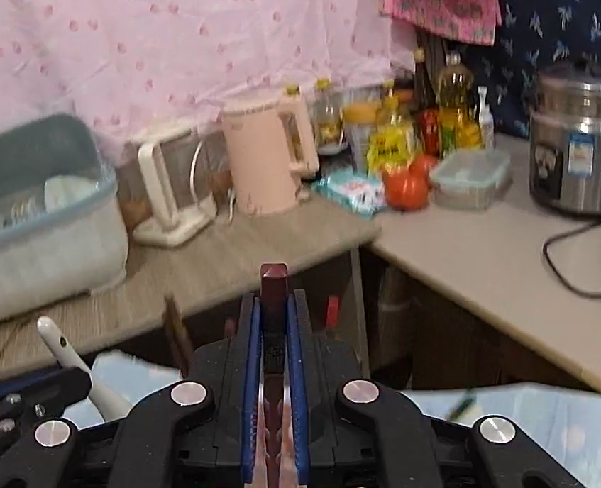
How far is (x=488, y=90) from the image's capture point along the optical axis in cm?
116.8

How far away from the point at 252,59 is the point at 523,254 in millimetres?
724

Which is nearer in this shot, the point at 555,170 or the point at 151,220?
the point at 555,170

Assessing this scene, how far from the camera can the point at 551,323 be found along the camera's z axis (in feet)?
1.734

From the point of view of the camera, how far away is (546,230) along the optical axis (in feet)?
2.371

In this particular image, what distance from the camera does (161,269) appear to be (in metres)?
0.792

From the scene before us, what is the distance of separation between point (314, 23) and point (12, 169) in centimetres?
79.4

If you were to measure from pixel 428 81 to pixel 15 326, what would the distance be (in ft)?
3.517

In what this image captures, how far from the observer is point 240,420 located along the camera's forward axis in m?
0.078

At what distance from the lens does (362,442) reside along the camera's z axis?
7.4 cm

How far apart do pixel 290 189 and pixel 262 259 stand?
0.213m

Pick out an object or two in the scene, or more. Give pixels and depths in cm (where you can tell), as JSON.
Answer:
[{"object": "dark maroon chopstick", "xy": [274, 396]}, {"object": "white handle", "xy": [59, 344], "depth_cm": 19.2}]

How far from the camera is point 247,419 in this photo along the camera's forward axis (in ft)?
0.260

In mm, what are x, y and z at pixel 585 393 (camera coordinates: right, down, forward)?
(339, 186, 424)

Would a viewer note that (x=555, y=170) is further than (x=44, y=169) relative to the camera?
No

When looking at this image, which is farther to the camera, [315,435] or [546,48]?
[546,48]

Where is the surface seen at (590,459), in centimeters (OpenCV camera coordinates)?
(30.1, 23.1, 34.4)

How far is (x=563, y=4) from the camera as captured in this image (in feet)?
2.547
